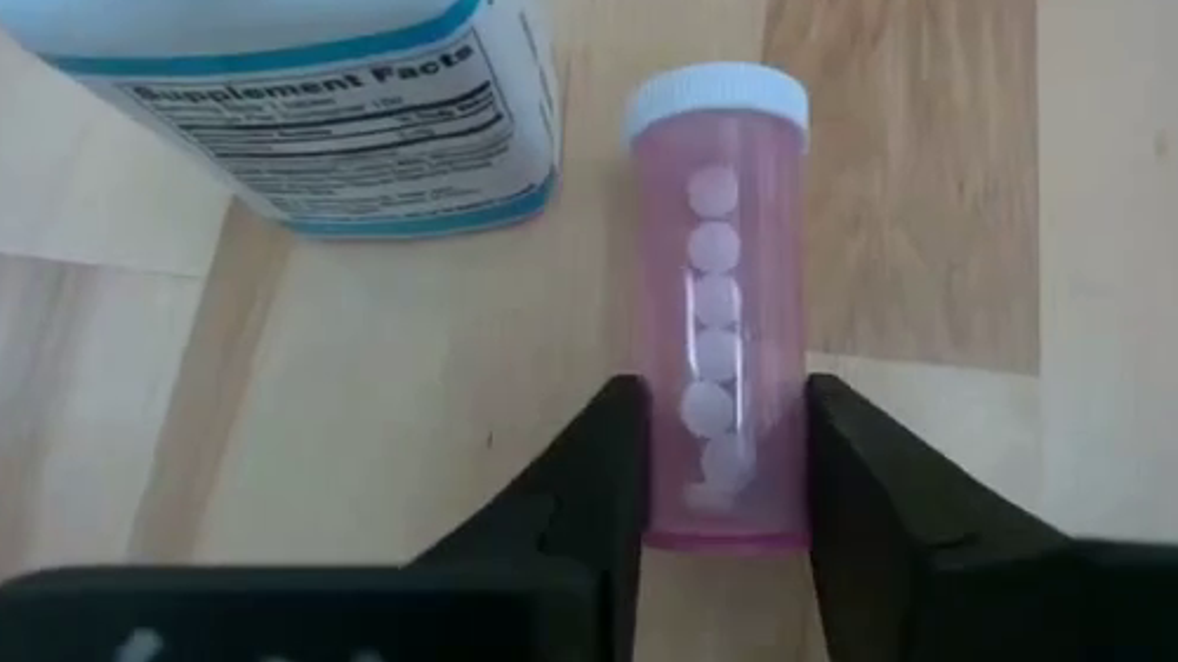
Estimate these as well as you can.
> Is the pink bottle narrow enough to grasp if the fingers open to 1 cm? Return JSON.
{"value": false}
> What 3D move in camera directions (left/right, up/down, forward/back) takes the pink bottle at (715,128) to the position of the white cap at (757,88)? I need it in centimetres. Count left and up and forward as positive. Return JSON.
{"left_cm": -0.5, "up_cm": 0.5, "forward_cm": 0.0}
